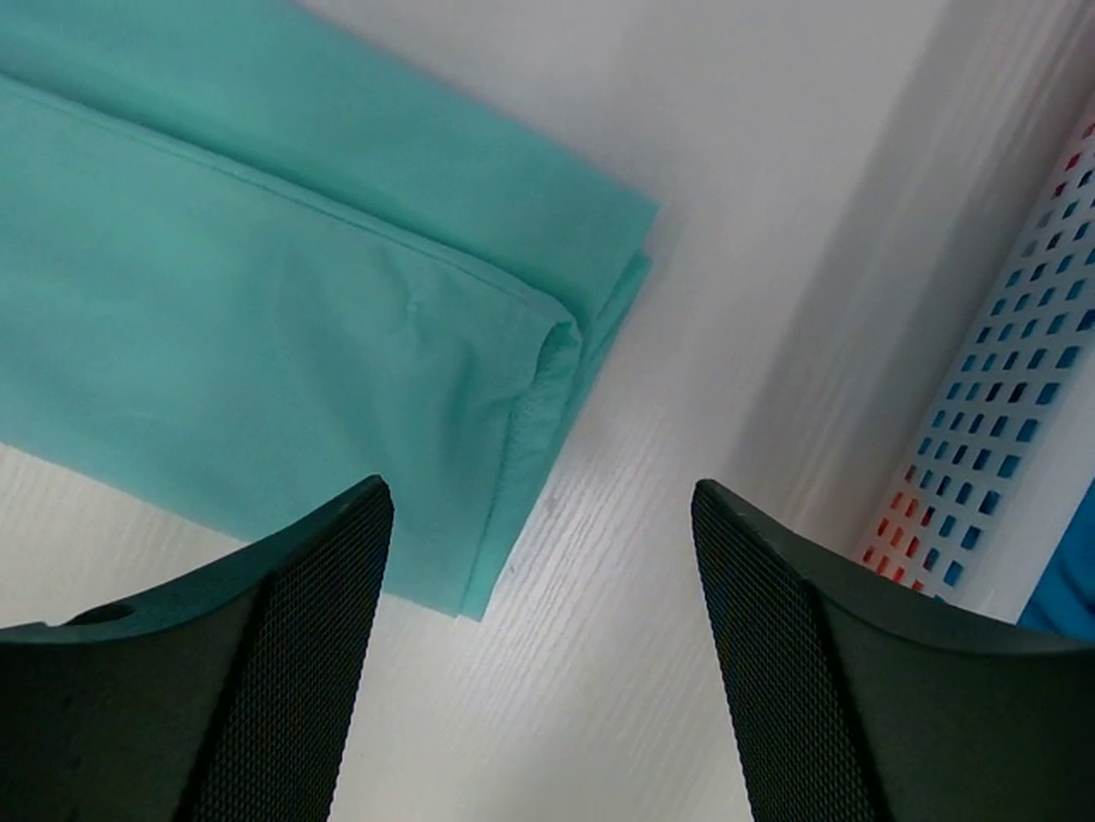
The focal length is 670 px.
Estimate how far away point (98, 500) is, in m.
0.23
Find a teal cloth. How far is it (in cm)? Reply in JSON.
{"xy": [295, 273], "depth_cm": 22.3}
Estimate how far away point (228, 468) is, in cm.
23.3
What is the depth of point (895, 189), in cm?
23.4
